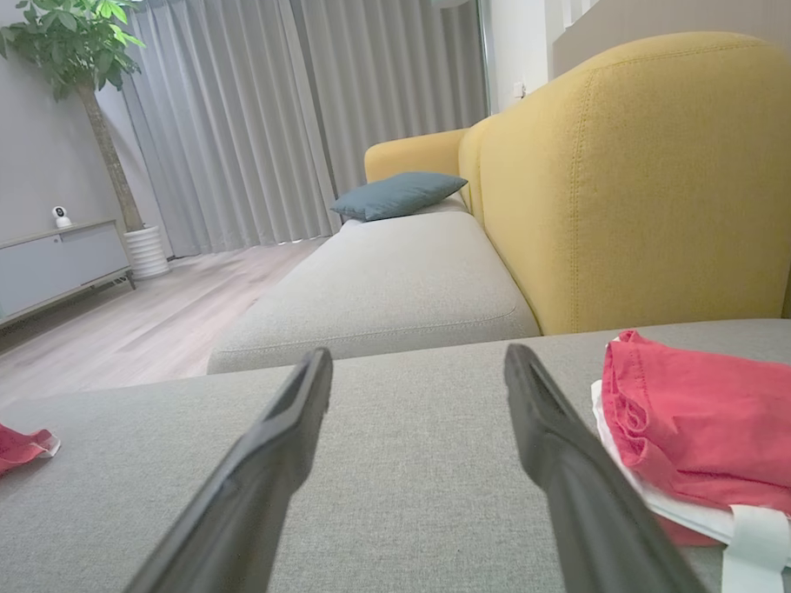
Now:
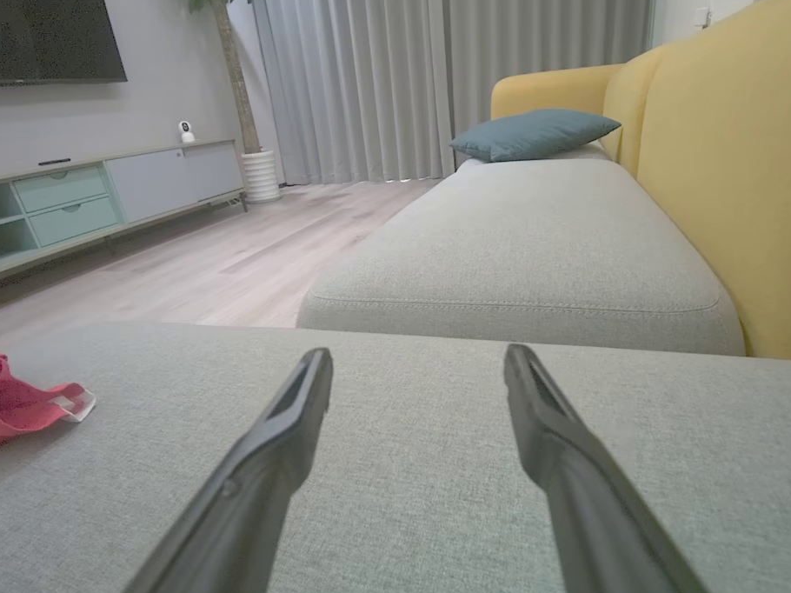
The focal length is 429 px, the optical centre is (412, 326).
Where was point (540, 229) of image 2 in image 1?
[396, 274]
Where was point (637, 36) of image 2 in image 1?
[480, 103]
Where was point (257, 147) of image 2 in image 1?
[140, 224]
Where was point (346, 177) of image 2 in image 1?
[237, 244]
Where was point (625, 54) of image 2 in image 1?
[471, 118]
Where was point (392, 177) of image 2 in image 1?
[284, 240]
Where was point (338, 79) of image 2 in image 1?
[218, 154]
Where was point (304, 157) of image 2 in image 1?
[191, 229]
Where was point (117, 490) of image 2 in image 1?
[101, 481]
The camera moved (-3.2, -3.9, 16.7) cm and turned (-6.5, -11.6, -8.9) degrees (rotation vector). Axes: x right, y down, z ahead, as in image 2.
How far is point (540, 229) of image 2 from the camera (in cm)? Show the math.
Same point in image 1: (396, 274)
Lens distortion: small
With the camera's turn undone = (396, 274) rotated by (6.5, 11.6, 8.9) degrees = (496, 228)
Disparity in x = 496 - 540 = -44 px
Pixels from centre = 496 - 412 = 84 px
Depth = (focal length * move right - pixels from centre * move ahead) / disparity = (429 * (-3.2) - 84 * 16.7) / (-44) = (-1372.8 - 1402.8) / (-44) = -2775.6 / (-44) = 63.1 cm
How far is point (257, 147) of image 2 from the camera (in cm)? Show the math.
Same point in image 1: (140, 224)
Lens distortion: small
With the camera's turn undone = (140, 224) rotated by (6.5, 11.6, 8.9) degrees = (262, 151)
Disparity in x = 262 - 257 = 5 px, too small to triangulate
Estimated depth ≈ 338.1 cm
